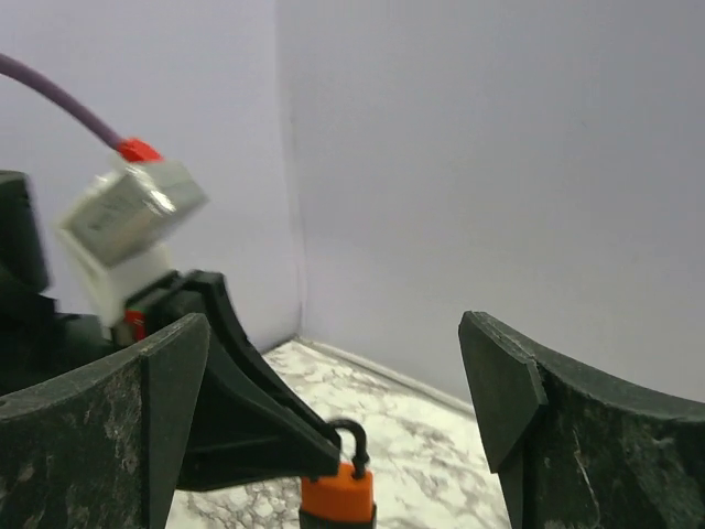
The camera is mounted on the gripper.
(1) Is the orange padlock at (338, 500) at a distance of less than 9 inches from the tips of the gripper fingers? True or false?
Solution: True.
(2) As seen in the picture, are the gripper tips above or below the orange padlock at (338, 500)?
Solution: Above.
